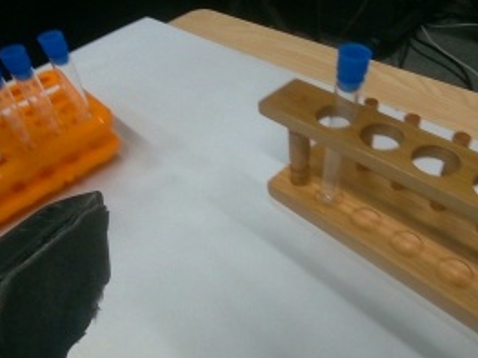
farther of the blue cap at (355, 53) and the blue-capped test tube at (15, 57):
blue-capped test tube
